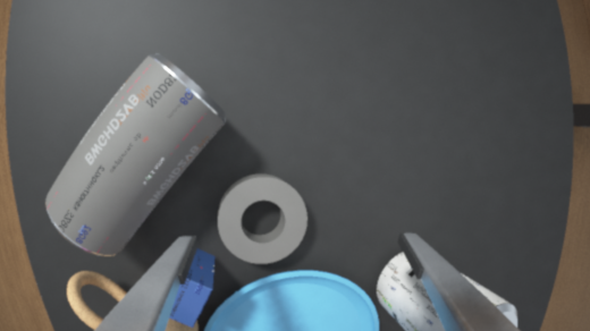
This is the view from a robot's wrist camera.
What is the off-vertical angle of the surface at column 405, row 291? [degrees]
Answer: ~0°
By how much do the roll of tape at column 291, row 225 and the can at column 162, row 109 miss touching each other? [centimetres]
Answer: ~3.5 centimeters
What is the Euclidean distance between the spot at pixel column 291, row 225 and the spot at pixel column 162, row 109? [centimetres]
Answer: ~12.1 centimeters
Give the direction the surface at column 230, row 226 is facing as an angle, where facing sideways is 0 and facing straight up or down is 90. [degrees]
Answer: ~90°
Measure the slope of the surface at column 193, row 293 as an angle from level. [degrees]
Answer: ~0°
